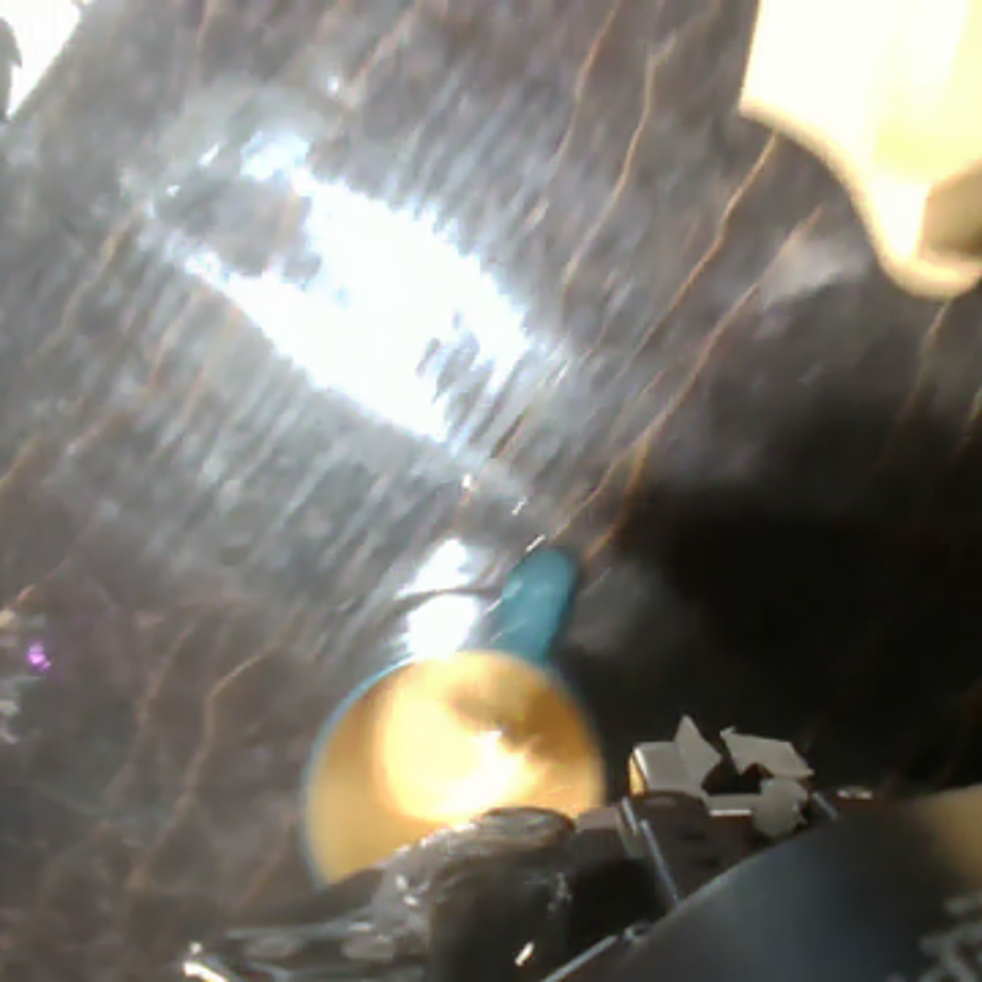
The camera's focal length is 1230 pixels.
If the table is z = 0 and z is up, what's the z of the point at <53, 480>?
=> 0 mm
